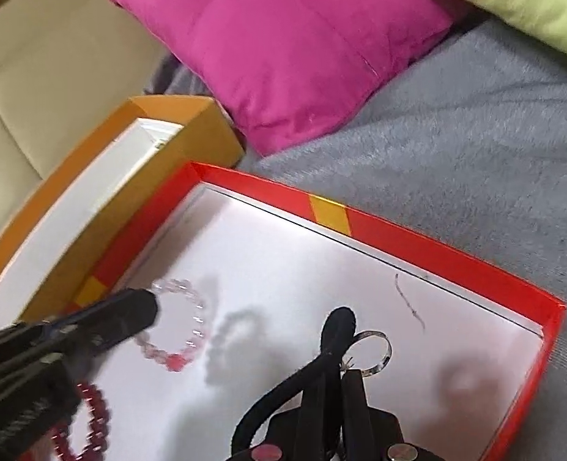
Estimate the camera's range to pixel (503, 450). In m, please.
0.091 meters.
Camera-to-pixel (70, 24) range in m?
0.426 meters.
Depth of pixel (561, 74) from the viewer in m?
0.240 meters.
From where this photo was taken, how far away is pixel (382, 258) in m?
0.187 meters.
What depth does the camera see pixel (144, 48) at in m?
0.448 meters.
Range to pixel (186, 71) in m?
0.434 meters.
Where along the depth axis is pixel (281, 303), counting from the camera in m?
0.196 meters.
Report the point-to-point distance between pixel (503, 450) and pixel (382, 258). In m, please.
0.113 meters.
